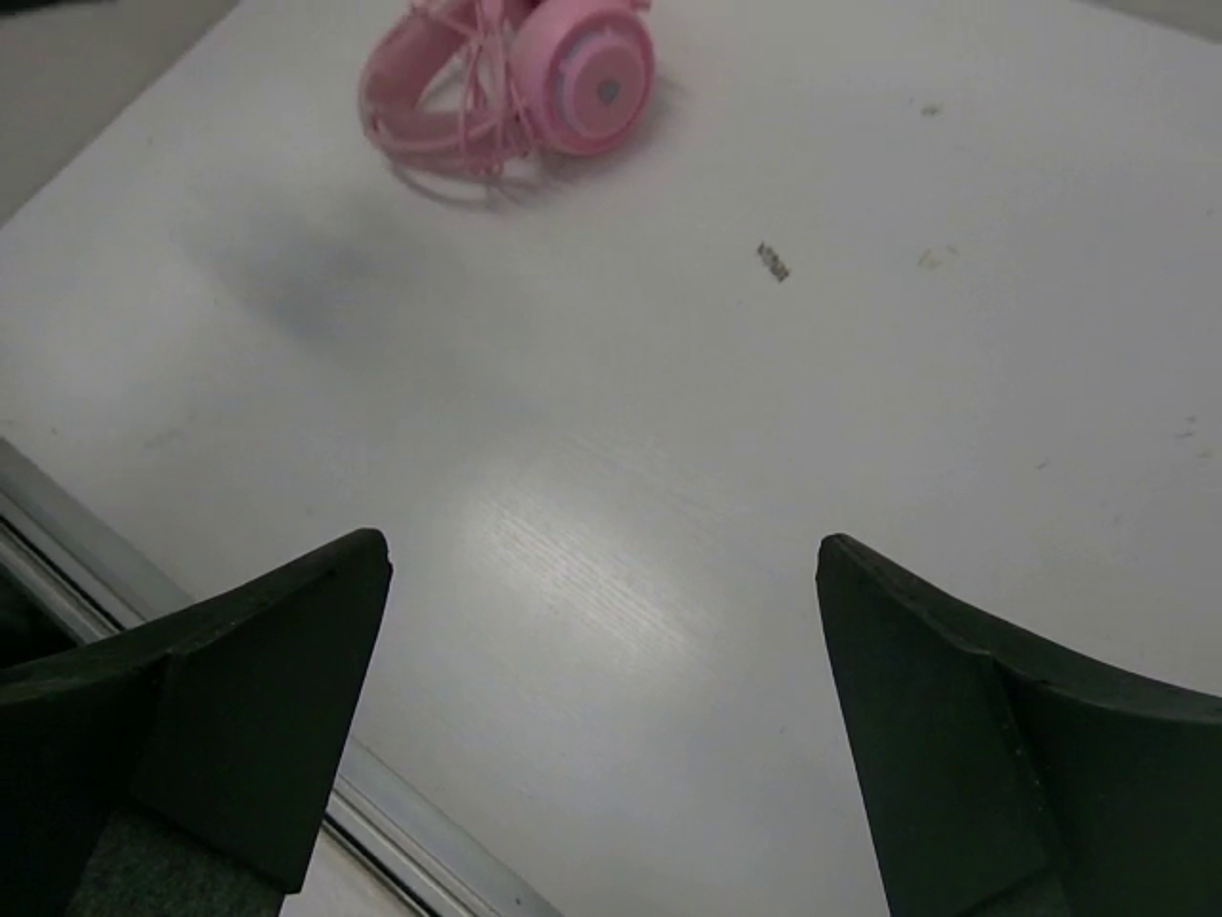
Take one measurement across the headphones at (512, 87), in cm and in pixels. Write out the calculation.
Actual size: about 21.7 cm
Endpoints: (359, 87), (652, 87)
Apparent size = 652 - 359 = 293 px
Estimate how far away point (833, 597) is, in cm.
13.7
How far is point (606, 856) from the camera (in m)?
0.379
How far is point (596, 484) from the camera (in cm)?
45.4
